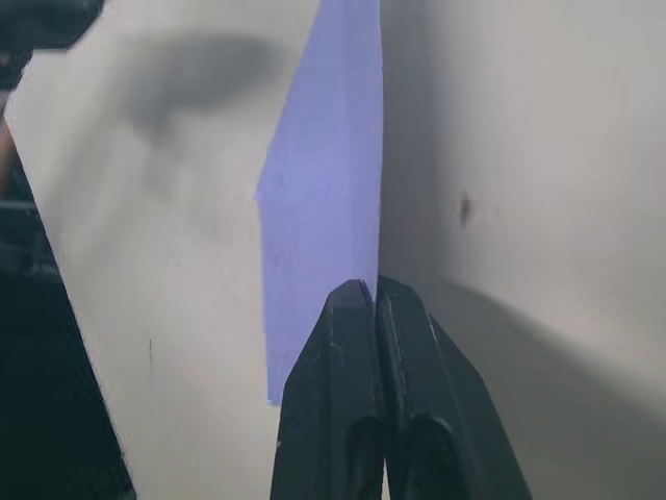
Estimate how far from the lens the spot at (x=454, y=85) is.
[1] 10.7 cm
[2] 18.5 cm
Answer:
[1] 10.7 cm
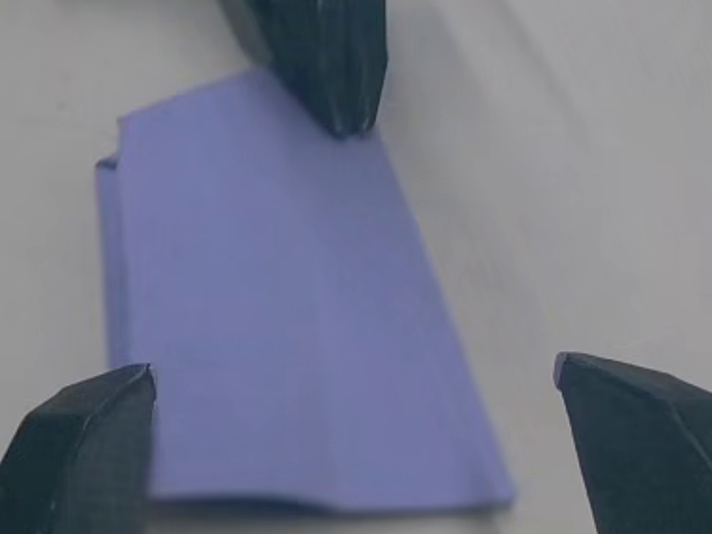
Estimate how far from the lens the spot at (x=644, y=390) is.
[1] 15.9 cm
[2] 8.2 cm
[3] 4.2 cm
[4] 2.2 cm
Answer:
[2] 8.2 cm
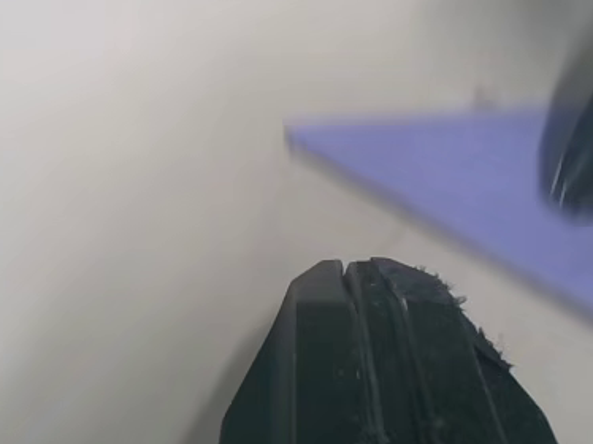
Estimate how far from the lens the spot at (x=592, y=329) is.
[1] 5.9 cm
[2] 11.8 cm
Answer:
[2] 11.8 cm
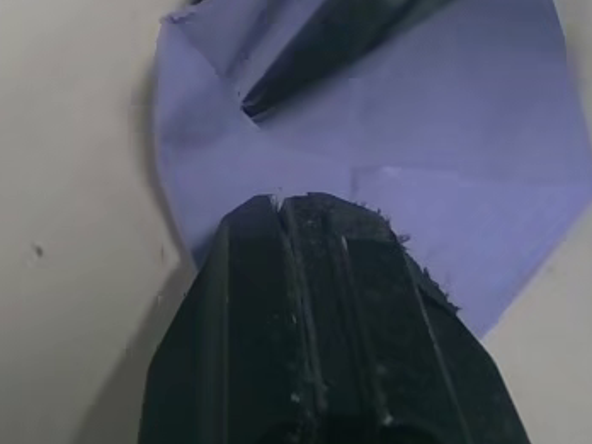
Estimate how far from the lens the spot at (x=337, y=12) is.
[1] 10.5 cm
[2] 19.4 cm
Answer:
[1] 10.5 cm
